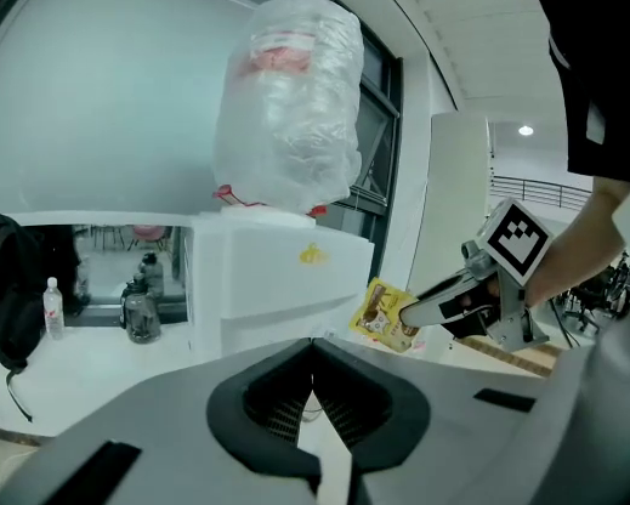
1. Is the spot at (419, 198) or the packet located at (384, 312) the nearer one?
the packet located at (384, 312)
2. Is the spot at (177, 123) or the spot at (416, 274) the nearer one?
the spot at (177, 123)
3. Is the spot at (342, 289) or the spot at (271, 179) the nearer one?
the spot at (271, 179)
